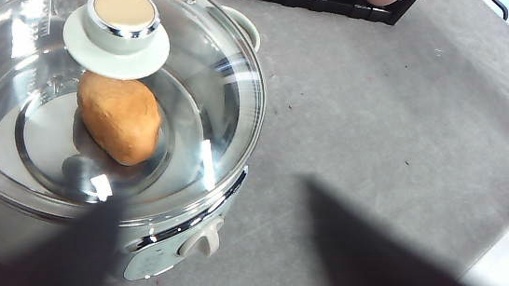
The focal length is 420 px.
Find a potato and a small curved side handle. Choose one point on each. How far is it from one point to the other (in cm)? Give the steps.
Potato: at (118, 108), depth ≈ 33.5 cm
Small curved side handle: at (236, 15), depth ≈ 42.4 cm
Offset in the image plane ≈ 13.0 cm
Depth offset = 42.4 − 33.5 = 8.9 cm
Distance = √(offset in the image plane² + depth offset²) = √(13.0² + 8.9²) = 15.8 cm
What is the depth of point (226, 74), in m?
0.379
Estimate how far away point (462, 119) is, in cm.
64.4
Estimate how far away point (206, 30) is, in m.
0.387
